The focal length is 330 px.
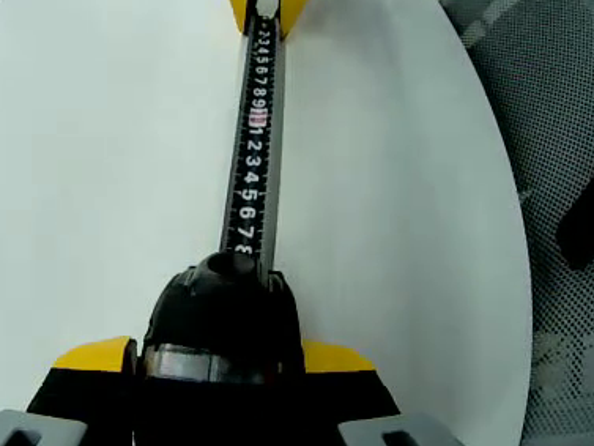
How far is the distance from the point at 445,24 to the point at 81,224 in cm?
37.8

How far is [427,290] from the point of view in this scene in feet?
0.605

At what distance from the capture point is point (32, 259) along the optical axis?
6.03 inches

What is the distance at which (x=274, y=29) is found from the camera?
0.226 metres

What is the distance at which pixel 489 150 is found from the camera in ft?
0.750

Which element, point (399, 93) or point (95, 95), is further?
point (399, 93)

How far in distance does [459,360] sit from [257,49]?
0.810 ft

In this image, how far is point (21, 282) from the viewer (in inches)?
5.79

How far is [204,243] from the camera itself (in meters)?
0.175

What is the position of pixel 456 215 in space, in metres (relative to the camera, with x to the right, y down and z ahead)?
(0.107, -0.003, 0.204)

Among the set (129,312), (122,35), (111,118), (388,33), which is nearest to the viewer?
(129,312)

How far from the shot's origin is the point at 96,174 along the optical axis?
17.9 cm

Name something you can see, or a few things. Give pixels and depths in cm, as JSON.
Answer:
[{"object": "black case", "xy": [219, 413], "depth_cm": 7.2}]

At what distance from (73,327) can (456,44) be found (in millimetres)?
389

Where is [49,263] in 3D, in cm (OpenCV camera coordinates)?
(-14.2, 2.8, 15.5)

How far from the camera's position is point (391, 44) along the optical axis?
0.844 feet

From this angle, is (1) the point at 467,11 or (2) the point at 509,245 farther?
(1) the point at 467,11

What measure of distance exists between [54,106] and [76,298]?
0.153 metres
